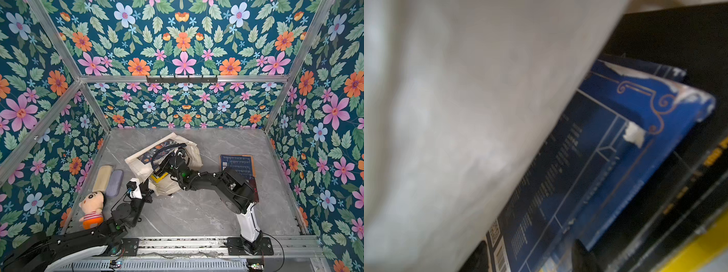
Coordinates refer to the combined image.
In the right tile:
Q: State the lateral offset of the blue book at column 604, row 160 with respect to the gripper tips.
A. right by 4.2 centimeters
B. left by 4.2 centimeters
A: A
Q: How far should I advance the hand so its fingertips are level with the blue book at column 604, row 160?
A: 1.9 centimeters
